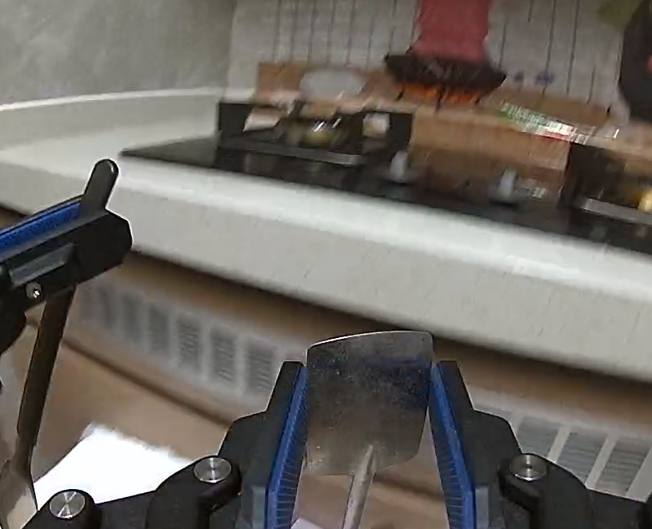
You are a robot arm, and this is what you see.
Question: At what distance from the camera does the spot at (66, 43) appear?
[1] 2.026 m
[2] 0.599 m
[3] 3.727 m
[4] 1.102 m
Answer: [2]

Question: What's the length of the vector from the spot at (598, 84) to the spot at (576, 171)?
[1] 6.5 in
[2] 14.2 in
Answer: [2]

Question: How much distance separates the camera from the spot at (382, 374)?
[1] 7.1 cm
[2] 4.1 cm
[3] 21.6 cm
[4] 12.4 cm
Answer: [4]

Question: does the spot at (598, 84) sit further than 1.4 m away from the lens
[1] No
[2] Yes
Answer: [1]

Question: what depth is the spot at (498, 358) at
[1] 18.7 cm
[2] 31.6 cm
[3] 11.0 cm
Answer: [2]

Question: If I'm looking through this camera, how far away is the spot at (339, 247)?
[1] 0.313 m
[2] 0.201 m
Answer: [1]

